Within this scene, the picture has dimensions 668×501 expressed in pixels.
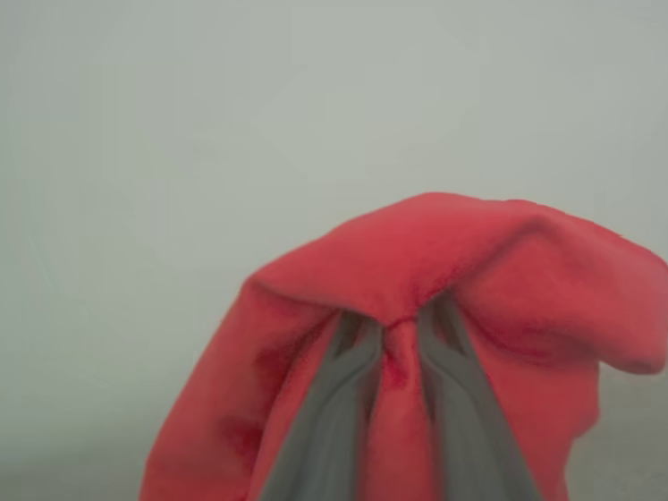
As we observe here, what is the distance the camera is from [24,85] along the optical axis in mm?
447

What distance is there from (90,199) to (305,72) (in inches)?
9.94

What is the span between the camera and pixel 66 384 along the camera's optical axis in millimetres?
556

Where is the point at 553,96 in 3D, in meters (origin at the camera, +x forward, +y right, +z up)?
(0.505, 0.269, 0.194)

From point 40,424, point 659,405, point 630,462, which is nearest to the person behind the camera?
point 630,462

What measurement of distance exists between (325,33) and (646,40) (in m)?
0.410

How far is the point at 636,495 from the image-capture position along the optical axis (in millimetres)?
333

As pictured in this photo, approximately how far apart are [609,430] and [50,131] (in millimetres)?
632

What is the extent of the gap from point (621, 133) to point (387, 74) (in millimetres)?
333

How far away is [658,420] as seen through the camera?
41.7 cm

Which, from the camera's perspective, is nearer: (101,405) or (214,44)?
(214,44)

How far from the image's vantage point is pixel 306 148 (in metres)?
0.493

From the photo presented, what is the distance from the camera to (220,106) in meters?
0.471

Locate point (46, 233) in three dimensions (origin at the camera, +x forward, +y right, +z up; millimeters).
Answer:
(494, -288, 16)

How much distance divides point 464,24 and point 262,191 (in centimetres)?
28.9

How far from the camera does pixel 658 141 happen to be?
1.784 feet

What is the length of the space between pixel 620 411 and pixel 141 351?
0.557m

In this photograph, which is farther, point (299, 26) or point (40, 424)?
point (40, 424)

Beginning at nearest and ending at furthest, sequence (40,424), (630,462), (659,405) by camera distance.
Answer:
(630,462), (659,405), (40,424)

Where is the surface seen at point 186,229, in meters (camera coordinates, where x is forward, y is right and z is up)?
(0.509, -0.157, 0.022)

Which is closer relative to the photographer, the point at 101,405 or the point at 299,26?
the point at 299,26

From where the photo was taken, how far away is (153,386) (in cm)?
57.0

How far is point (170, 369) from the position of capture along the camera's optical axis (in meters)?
0.564
